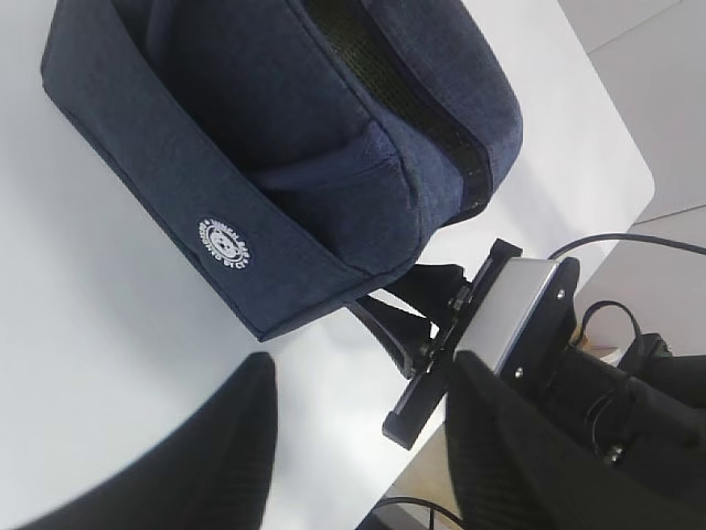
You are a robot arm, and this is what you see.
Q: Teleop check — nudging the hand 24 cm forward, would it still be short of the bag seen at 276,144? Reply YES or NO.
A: NO
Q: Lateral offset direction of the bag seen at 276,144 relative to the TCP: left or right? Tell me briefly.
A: Left, no doubt.
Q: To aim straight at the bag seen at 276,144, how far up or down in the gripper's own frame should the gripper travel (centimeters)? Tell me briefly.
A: It's 3.0 cm up.
